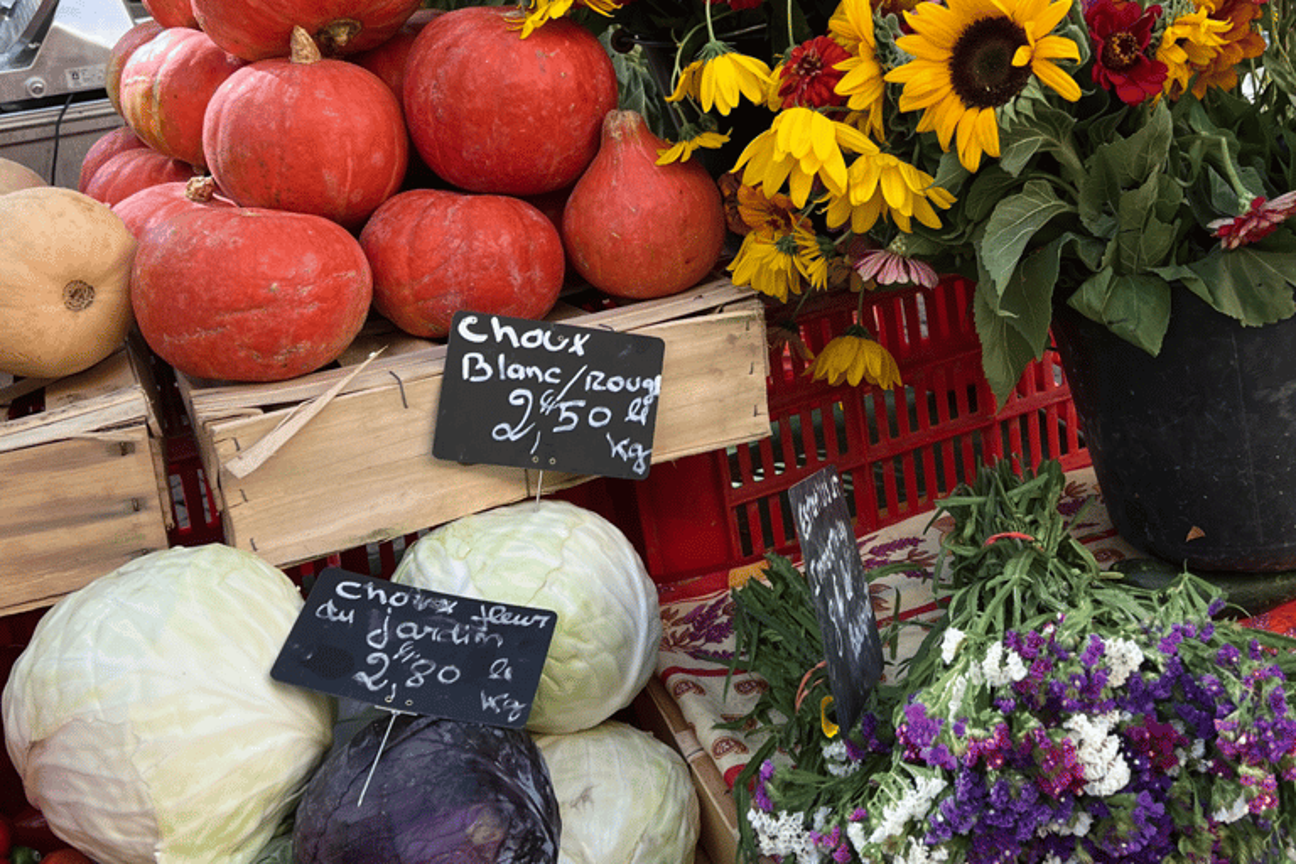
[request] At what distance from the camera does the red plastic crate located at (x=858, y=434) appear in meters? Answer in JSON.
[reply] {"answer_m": 1.56}
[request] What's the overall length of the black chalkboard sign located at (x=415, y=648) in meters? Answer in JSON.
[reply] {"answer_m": 0.18}
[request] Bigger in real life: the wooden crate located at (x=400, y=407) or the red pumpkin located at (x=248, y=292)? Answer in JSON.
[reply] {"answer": "wooden crate"}
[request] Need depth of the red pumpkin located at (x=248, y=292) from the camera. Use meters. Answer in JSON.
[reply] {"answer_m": 1.20}
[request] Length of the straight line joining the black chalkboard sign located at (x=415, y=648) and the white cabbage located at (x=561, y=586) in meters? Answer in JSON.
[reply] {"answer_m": 0.12}
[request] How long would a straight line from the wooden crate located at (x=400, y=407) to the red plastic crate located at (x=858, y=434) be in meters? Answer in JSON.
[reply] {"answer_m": 0.49}
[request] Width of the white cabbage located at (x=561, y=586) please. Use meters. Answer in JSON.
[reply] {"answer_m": 0.19}
